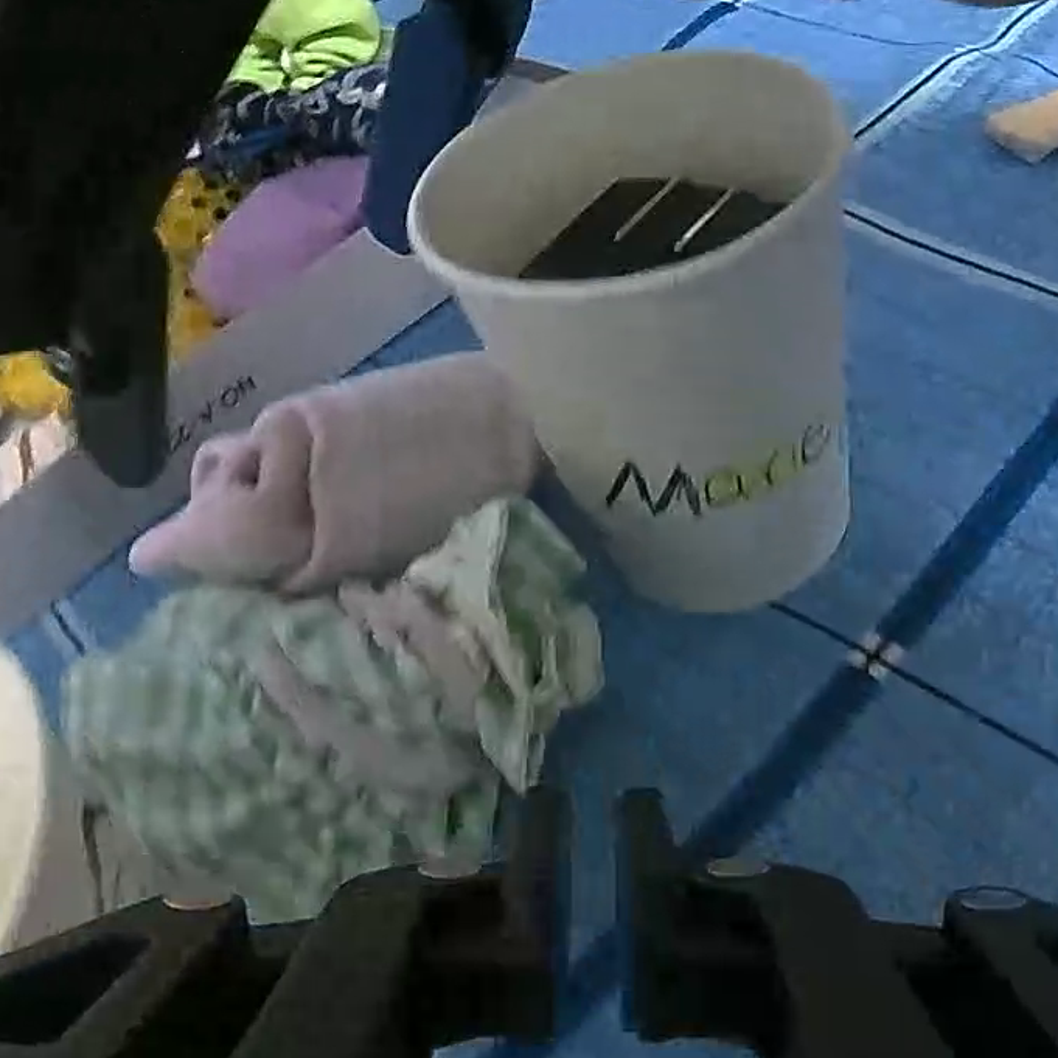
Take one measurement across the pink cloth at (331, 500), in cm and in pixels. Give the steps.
Real size: about 3.4 cm
Edge pixels: (297, 396), (358, 579)
Apparent size = sqrt((358 - 297)^2 + (579 - 396)^2) = 193 px
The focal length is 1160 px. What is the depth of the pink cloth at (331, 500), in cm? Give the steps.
Distance from the camera = focal length * real size / apparent size = 1160 * 3.4 / 193 = 20.4 cm
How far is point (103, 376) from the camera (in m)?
0.157
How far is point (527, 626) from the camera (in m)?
0.188
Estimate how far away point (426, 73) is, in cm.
20.0
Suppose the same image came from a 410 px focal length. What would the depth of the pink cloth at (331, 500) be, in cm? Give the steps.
Distance from the camera = focal length * real size / apparent size = 410 * 3.4 / 193 = 7.2 cm
